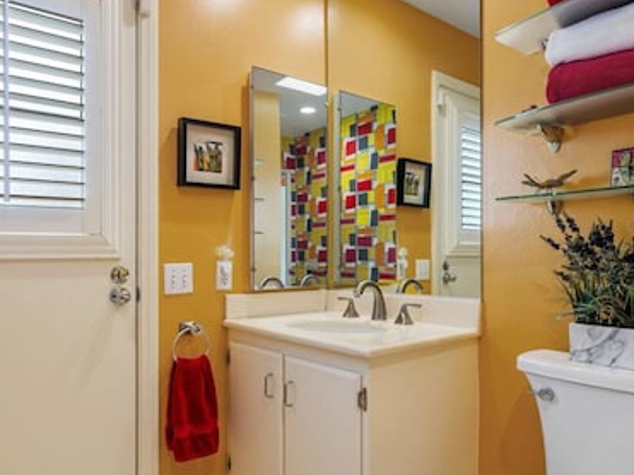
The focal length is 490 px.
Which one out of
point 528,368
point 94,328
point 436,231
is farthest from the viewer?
point 436,231

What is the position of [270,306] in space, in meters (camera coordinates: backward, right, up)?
(-2.13, -0.21, -0.31)

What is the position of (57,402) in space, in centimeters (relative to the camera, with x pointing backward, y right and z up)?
(-156, -88, -56)

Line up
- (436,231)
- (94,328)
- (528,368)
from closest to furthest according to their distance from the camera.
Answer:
1. (528,368)
2. (94,328)
3. (436,231)

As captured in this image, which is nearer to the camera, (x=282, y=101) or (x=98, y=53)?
(x=98, y=53)

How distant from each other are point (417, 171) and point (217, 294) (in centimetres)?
98

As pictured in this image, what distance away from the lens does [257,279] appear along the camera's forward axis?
82.5 inches

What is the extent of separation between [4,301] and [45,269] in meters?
0.16

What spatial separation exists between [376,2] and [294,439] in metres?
1.94

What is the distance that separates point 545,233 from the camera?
161 centimetres

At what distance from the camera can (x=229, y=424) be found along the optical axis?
199cm

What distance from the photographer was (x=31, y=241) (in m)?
1.53

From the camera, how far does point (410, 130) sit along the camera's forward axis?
2113mm

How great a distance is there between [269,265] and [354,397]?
854mm

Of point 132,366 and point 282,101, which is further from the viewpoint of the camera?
point 282,101

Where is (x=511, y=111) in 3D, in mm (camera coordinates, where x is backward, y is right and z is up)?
(-1703, 644, 415)

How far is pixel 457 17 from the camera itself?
1.91 m

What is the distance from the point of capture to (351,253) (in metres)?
2.34

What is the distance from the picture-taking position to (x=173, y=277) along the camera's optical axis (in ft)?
6.06

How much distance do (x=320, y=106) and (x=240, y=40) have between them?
0.48 m

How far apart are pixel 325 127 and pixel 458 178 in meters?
0.76

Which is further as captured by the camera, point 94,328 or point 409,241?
point 409,241

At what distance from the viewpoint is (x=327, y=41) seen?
7.95ft
